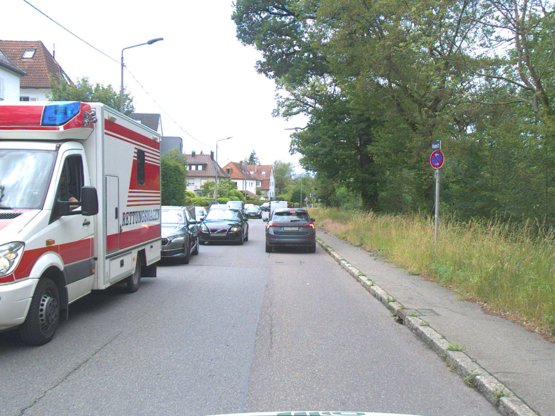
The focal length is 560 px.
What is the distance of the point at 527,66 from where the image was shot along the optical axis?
47.7 feet

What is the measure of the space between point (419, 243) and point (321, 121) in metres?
23.1

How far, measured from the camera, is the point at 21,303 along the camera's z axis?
5.54m

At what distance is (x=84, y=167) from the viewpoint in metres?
7.37

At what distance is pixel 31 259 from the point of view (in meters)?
5.75

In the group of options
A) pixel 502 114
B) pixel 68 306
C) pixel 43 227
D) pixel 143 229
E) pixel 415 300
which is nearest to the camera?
pixel 43 227

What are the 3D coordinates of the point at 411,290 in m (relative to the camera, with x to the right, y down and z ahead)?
(2.34, 1.37, 9.73)

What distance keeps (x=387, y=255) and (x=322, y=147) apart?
64.9 ft

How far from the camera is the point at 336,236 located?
90.3ft

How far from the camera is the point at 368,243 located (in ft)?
65.9

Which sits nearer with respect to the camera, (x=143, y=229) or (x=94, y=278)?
(x=94, y=278)

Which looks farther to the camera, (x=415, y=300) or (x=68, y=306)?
(x=415, y=300)

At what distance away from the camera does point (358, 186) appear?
34.3 m

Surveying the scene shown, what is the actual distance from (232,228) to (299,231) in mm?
4679

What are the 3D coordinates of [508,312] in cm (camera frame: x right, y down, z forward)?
(325, 141, 782)

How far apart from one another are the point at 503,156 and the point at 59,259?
558 inches

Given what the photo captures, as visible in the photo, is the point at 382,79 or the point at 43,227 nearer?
the point at 43,227

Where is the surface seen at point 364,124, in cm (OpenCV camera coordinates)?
(541, -494, 3469)

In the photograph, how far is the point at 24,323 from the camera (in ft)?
18.7

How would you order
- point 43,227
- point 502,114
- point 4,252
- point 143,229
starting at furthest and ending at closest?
point 502,114 → point 143,229 → point 43,227 → point 4,252

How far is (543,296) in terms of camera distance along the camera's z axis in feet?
23.1

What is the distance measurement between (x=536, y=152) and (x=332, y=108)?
19.9 m

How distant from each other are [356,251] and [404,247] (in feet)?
14.2
